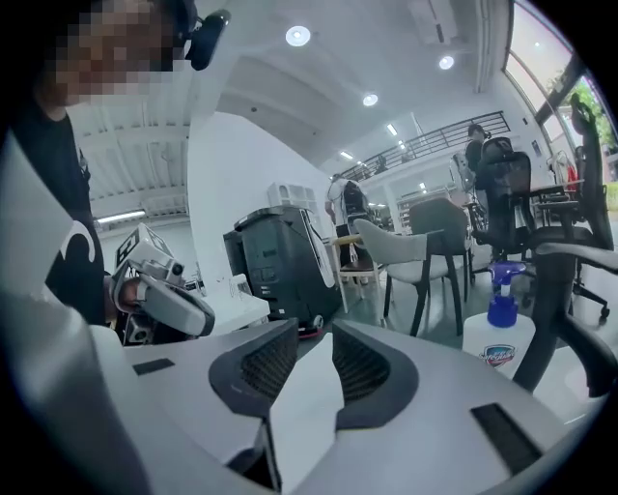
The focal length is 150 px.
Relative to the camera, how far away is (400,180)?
14.868 feet

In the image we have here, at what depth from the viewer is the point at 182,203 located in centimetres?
299.1

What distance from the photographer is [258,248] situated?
109.9 cm

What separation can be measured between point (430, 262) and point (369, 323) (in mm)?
711

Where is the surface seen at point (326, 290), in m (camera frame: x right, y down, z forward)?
(0.142, 0.370, 1.267)

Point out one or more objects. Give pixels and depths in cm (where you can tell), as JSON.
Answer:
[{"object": "bottle", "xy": [499, 334]}, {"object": "dark machine", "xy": [275, 261], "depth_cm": 103.9}]

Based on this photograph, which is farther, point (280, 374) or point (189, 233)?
point (189, 233)

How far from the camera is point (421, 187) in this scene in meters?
4.588

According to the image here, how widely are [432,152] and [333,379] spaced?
20.479ft

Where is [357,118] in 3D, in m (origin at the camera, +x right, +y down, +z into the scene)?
(1.724, -4.799, 4.180)

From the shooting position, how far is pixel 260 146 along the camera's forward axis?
2457 millimetres

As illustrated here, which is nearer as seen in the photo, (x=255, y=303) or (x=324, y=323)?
(x=255, y=303)

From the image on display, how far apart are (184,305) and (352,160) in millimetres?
7023

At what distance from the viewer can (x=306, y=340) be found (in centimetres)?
100.4

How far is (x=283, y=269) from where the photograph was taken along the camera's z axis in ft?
3.380

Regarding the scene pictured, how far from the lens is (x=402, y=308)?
1.076m

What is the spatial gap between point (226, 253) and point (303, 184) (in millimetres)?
2566

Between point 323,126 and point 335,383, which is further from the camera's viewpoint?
point 323,126
